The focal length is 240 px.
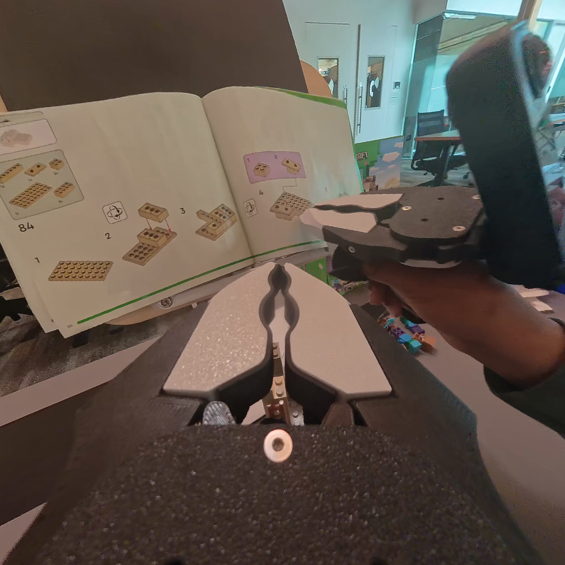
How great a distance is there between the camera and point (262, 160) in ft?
0.786

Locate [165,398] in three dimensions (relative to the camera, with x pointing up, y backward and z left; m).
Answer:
(-0.030, -0.061, 0.030)

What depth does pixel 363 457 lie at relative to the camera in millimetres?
48

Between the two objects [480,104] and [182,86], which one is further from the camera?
[182,86]

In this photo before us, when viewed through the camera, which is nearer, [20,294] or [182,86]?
[182,86]

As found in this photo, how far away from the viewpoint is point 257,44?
0.263 metres

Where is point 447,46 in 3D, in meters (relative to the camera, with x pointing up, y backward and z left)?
(4.340, -4.367, -3.033)

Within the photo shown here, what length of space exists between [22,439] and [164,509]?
441mm

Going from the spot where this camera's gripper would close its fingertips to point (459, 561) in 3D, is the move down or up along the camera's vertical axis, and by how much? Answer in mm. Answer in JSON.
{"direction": "down", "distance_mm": 52}

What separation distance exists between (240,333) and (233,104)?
0.827 feet

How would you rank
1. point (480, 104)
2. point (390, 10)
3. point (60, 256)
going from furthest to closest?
point (390, 10), point (60, 256), point (480, 104)

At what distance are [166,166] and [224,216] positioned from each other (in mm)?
65

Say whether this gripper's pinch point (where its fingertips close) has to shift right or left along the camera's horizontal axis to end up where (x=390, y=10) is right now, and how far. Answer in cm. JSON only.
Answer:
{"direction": "right", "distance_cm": 191.0}

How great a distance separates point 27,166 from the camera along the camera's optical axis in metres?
0.193

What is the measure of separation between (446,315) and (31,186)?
33.6 centimetres

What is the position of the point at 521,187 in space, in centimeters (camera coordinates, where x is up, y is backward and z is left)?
(4.4, -10.9, -11.0)

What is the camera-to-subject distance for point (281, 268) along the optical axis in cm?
12.0

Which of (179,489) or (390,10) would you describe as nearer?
(179,489)

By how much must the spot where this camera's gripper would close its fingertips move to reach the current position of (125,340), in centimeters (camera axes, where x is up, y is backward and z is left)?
(-37.7, -135.4, 99.3)

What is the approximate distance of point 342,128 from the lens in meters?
0.308

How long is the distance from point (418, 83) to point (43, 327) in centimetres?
690.0

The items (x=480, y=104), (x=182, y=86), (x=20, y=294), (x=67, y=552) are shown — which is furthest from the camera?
(x=20, y=294)

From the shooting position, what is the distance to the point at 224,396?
6.4 centimetres

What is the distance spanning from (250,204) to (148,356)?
0.665ft

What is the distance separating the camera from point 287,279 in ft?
0.369

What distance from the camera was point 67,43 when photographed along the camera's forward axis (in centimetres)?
20.1

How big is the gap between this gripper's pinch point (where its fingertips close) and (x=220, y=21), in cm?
29.0
